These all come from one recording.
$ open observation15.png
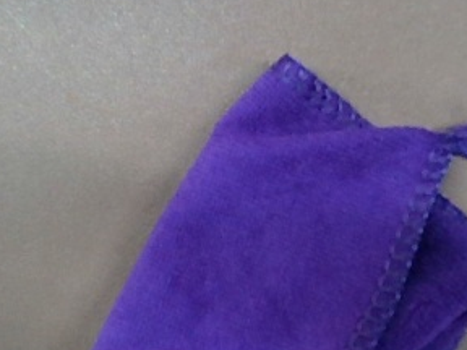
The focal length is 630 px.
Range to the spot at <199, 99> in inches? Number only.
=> 6.3
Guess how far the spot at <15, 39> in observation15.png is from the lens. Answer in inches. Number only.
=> 6.5
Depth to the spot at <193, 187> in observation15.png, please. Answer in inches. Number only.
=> 6.0
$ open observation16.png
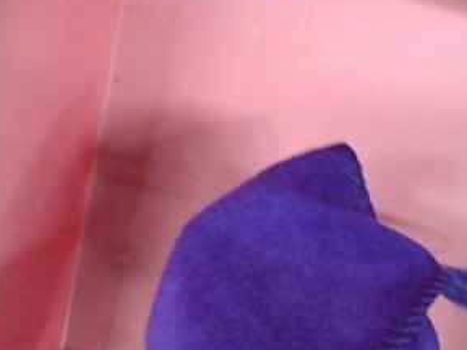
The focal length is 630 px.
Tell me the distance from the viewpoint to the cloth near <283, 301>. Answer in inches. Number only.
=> 5.9
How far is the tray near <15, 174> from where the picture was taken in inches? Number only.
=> 7.1
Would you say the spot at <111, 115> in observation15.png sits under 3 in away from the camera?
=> No
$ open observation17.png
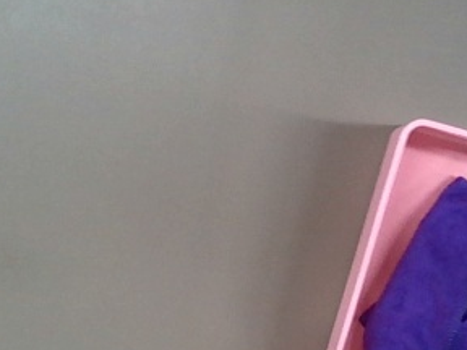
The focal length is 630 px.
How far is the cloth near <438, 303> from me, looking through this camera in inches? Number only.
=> 19.6
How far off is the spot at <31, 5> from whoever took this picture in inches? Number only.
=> 21.2
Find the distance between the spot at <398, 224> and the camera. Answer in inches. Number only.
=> 21.0
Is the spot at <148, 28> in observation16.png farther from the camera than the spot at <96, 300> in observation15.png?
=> Yes
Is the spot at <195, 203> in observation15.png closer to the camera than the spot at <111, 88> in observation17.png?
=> Yes
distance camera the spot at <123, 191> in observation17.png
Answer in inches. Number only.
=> 21.8
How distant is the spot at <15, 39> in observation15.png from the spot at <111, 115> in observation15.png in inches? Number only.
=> 1.2
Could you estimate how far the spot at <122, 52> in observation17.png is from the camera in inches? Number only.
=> 21.1
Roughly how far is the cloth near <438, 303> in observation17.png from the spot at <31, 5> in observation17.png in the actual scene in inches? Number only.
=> 16.3
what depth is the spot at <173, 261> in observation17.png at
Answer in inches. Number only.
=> 22.0
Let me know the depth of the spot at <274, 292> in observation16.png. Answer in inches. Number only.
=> 6.0
